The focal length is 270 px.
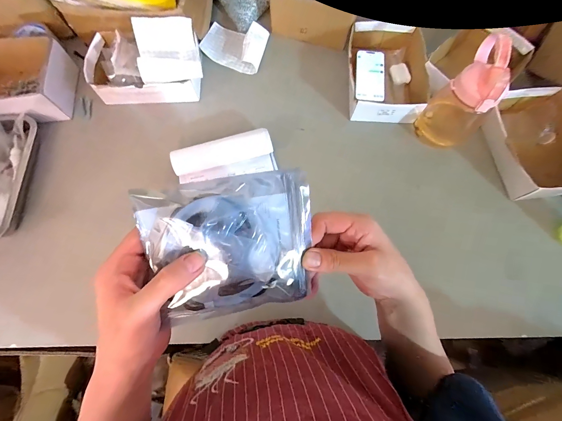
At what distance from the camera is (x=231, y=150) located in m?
0.565

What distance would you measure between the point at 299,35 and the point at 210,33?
9.47 inches

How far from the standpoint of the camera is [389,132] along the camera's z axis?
65.8cm

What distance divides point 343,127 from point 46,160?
2.378 ft

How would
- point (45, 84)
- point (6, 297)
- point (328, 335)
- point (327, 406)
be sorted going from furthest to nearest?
point (6, 297) → point (45, 84) → point (328, 335) → point (327, 406)

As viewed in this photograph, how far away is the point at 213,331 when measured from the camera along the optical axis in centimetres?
53.0

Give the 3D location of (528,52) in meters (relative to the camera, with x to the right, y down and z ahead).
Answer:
(0.599, -0.384, 0.644)

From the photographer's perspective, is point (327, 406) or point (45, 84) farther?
point (45, 84)

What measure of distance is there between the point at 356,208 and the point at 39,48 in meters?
0.897

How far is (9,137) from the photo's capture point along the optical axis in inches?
23.40

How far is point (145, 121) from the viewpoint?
643 mm

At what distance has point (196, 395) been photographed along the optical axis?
28.2 centimetres

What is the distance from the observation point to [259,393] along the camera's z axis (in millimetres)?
254

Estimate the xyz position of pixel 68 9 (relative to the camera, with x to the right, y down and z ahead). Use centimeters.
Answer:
(-48.8, -46.3, 61.1)

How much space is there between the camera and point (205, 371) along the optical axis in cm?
32.2

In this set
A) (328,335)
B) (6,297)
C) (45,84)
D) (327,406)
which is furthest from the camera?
(6,297)

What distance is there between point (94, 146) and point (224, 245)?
0.613m

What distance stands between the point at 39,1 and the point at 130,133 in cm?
36.2

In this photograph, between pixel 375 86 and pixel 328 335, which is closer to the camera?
pixel 328 335

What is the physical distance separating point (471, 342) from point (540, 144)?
74.7 cm

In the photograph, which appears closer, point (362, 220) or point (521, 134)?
point (362, 220)

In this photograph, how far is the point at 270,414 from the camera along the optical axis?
0.222 metres

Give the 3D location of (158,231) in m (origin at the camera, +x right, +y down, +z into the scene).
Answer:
(-0.101, 0.017, 0.220)
